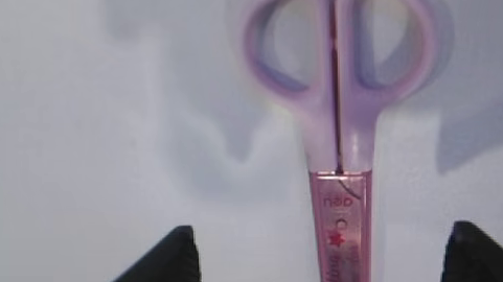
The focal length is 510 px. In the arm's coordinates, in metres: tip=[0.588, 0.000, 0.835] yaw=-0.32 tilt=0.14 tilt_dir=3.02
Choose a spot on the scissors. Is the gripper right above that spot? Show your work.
Scissors: pixel (336, 109)
Spot straight below the gripper: (329, 172)
Offset right in the image: about 0.001 m
Offset up in the image: about 0.018 m
Image right, in the arm's axes = (cos(yaw), sin(yaw)) = (cos(-0.32), sin(-0.32)) = (0.949, -0.315)
Image up, in the arm's axes = (-sin(yaw), cos(yaw)) = (0.315, 0.949)
Move = offset right * image right + offset up * image up = 0.001 * (0.949, -0.315) + 0.018 * (0.315, 0.949) = (0.007, 0.017) m
Target = tip + move = (0.588, 0.000) + (0.007, 0.017) = (0.595, 0.017) m
Length of the move = sqrt(0.007^2 + 0.017^2) = 0.018 m
Lined up (within 0.02 m)? 0.018 < 0.02, so yes
